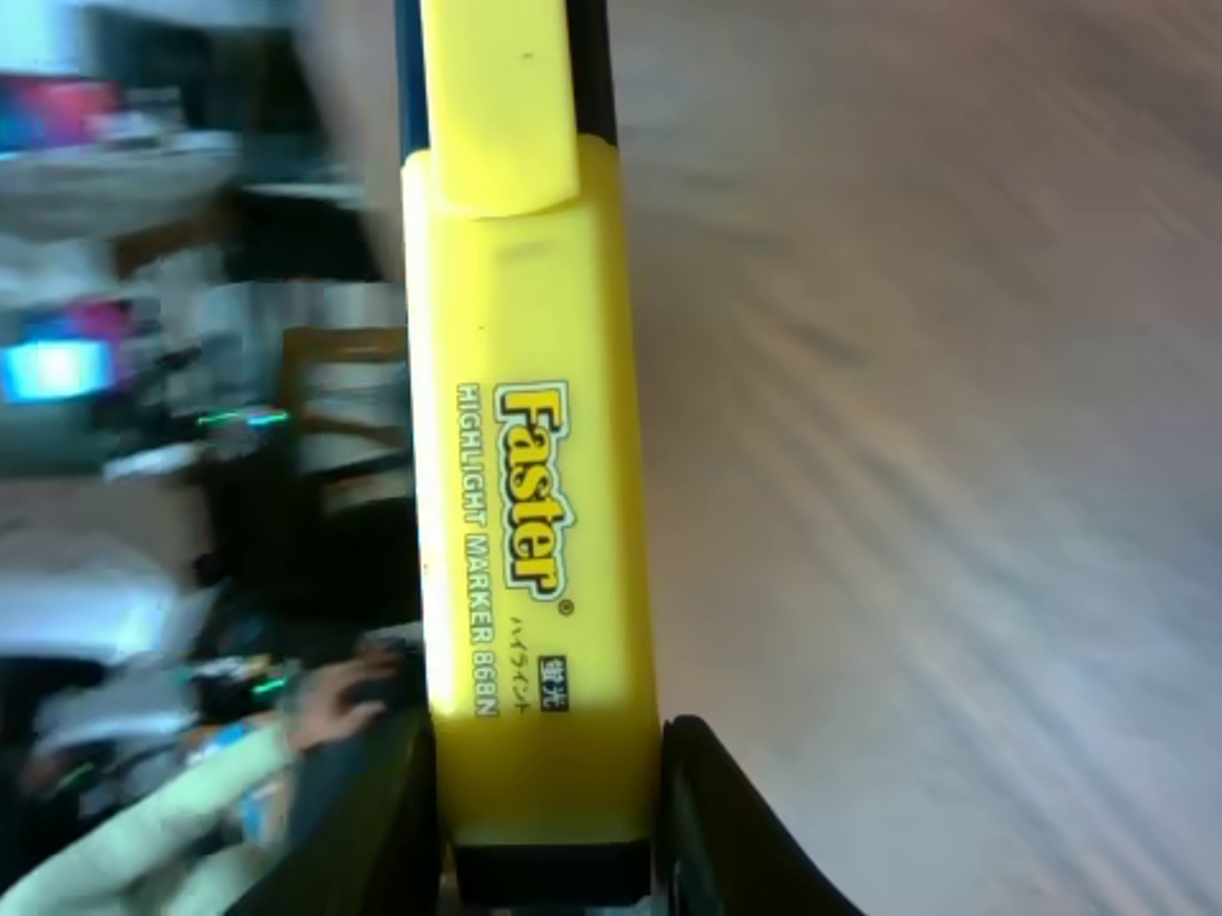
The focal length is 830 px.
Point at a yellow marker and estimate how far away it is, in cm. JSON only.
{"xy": [514, 238], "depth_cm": 8.5}
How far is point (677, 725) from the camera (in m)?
0.09
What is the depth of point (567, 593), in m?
0.08
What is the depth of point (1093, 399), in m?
0.17
